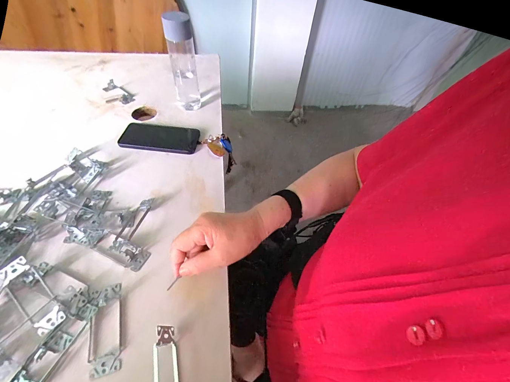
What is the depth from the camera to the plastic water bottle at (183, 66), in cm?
55.7
